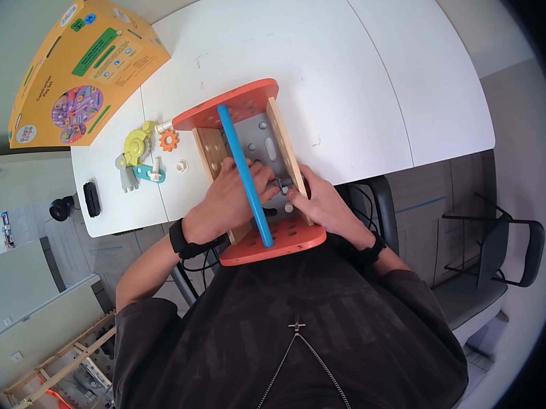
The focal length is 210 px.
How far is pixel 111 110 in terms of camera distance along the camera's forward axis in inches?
16.37

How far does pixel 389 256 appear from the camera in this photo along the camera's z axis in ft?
1.111

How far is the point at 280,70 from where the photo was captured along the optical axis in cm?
38.7

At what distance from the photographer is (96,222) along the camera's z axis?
1.710ft

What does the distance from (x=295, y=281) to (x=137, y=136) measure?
473 millimetres

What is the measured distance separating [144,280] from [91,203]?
45.0cm

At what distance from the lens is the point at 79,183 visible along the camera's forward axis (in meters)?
0.503

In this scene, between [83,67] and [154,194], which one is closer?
[83,67]

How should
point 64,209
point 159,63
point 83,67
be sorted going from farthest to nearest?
point 64,209 → point 159,63 → point 83,67

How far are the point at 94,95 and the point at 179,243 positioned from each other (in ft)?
1.432

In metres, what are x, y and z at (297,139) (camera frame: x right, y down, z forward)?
(0.053, -0.132, 0.417)

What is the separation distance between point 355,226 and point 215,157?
277 mm

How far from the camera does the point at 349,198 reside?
0.622 m

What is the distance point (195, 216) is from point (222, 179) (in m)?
0.077

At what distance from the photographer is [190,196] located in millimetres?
465

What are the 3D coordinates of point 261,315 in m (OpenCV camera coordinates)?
(-0.013, 0.162, 0.275)

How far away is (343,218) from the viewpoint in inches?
13.28

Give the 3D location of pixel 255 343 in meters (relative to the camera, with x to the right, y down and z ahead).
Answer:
(-0.016, 0.175, 0.221)

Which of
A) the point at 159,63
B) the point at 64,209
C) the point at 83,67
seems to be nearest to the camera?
the point at 83,67

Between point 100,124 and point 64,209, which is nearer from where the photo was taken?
point 100,124

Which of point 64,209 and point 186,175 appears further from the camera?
point 64,209

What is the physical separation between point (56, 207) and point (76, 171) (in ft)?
5.254

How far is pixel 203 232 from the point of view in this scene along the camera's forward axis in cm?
28.9
